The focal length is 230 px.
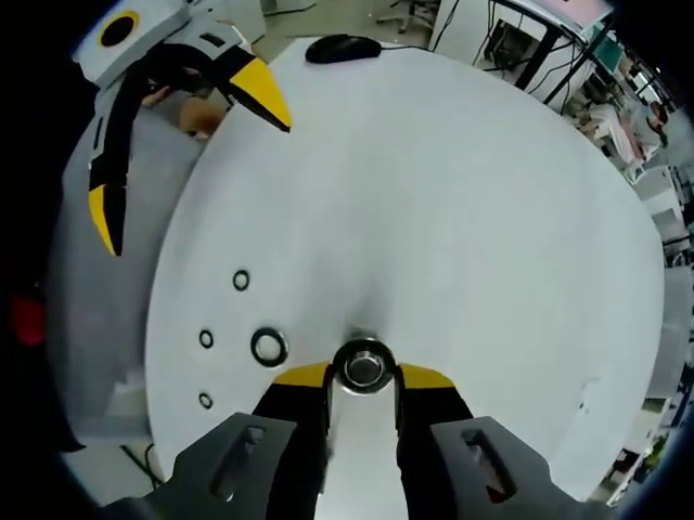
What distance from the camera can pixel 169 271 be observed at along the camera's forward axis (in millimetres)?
190

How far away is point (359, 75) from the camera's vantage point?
22.4cm

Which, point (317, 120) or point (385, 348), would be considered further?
point (317, 120)

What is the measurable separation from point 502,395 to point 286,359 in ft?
0.684

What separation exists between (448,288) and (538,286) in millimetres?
109

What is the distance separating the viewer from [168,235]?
19.7 centimetres

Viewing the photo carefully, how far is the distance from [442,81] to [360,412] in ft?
1.299

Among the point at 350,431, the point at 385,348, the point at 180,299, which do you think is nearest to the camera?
the point at 385,348

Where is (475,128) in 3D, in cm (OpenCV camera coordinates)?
(14.2, -16.0, 20.8)

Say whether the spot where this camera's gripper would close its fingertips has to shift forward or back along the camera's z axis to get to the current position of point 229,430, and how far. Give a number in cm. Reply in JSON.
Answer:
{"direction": "back", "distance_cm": 7.8}

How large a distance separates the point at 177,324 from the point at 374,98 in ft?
1.087

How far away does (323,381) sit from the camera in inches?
3.35

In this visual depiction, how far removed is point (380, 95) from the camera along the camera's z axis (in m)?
0.216

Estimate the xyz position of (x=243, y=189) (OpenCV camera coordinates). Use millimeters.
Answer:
(-110, -75, 200)

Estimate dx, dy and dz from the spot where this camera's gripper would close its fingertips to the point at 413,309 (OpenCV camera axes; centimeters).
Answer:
(4.4, -2.6, 5.5)

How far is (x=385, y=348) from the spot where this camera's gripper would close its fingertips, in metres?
0.020

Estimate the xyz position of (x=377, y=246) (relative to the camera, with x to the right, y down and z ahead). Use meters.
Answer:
(0.019, -0.015, 0.188)

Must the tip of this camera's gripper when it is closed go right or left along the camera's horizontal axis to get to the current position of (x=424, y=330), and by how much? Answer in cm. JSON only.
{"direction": "right", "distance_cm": 5.3}

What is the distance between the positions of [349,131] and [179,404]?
35.6cm

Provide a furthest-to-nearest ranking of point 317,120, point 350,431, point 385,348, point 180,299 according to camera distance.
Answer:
point 317,120, point 180,299, point 350,431, point 385,348

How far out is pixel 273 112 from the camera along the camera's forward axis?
0.092 metres

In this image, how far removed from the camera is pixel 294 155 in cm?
20.4

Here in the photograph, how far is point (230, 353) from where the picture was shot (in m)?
0.177

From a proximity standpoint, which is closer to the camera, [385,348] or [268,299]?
[385,348]

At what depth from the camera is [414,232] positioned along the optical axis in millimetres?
190

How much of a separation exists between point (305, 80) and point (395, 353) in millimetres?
332
